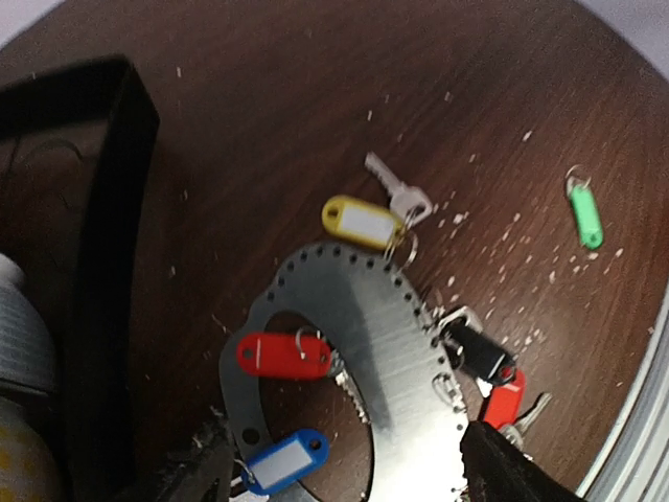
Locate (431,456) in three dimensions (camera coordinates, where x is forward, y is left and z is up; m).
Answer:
(0.162, -0.046, -0.103)

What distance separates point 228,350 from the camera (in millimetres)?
173

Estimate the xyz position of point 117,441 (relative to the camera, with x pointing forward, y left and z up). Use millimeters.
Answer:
(127, 106, -85)

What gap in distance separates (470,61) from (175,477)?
32.2 centimetres

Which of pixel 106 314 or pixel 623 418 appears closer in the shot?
pixel 106 314

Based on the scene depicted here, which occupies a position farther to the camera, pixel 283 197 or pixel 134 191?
pixel 283 197

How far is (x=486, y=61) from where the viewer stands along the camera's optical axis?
25.5 cm

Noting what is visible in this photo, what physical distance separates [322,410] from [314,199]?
0.117 meters

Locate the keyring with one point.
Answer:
[284, 356]

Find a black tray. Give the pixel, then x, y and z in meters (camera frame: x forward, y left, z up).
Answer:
(115, 209), at (0.140, 0.107, 0.024)

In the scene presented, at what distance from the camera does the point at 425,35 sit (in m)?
0.256

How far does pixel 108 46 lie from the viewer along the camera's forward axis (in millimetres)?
229

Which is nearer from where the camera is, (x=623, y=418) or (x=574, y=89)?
(x=623, y=418)

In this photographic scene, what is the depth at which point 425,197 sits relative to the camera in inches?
8.21

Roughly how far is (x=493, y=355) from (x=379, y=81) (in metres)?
0.199

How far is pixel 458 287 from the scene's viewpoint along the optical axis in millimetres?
195

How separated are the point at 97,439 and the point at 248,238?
0.424 feet

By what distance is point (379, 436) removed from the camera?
165mm

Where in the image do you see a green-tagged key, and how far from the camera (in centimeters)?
[587, 214], 21.5 centimeters

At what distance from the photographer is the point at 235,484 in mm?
152
